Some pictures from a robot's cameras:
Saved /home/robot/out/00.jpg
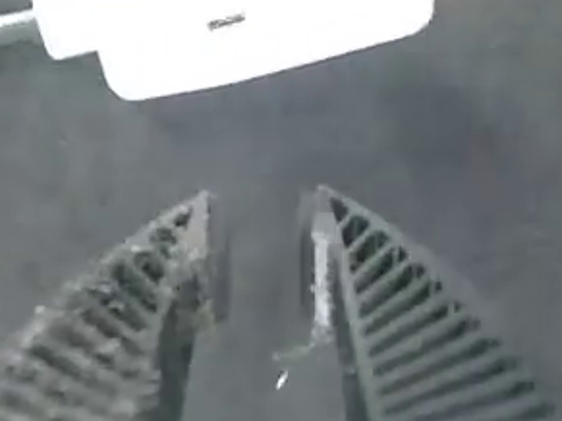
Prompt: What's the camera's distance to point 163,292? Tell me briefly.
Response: Somewhere near 4.3 inches.

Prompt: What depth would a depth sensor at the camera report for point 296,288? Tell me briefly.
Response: The camera is 6.0 inches from point 296,288.

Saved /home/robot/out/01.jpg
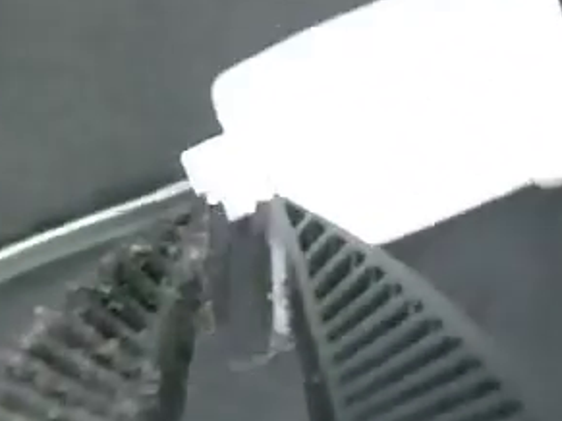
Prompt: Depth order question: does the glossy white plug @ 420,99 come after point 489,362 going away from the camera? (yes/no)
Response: yes

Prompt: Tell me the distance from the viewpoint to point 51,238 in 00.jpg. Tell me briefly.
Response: Looks like 5.8 inches.

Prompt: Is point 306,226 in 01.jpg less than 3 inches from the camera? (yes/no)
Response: no

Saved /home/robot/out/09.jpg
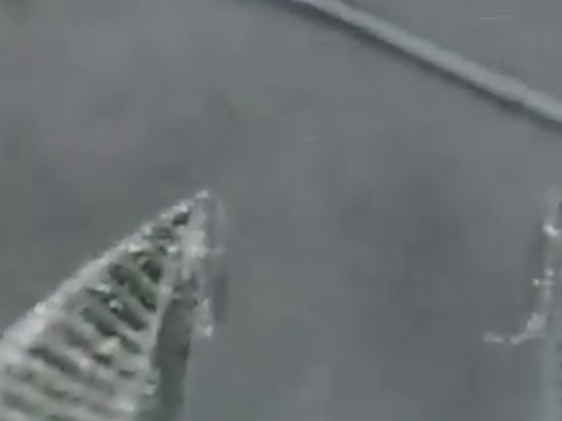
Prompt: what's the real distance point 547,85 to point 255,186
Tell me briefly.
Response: Close to 2.7 inches.

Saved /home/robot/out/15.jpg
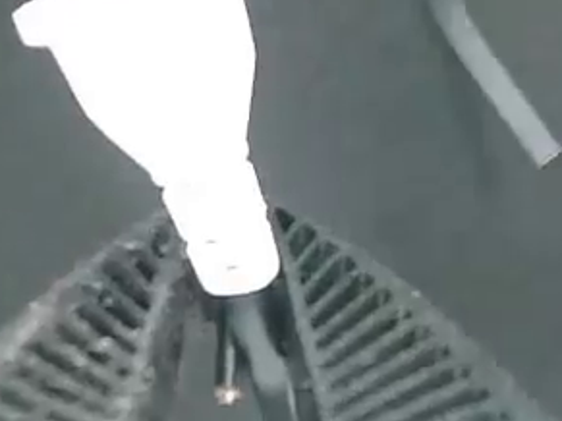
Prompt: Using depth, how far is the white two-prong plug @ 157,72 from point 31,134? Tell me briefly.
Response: Close to 5.2 inches.

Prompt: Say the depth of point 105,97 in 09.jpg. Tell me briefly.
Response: Roughly 7.3 inches.

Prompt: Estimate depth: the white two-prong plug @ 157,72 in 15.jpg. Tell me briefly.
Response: 4.3 inches or so.

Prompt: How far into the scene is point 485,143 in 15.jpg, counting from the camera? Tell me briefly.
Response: Approximately 10.0 inches.

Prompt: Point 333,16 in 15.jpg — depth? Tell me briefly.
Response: Somewhere near 9.4 inches.

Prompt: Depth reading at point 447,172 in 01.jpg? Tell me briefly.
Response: Around 5.3 inches.

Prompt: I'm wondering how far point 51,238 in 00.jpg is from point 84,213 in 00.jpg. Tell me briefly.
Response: The distance is about 0.3 inches.

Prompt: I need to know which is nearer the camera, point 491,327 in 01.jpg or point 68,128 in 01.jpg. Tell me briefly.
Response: Point 68,128 in 01.jpg is nearer.

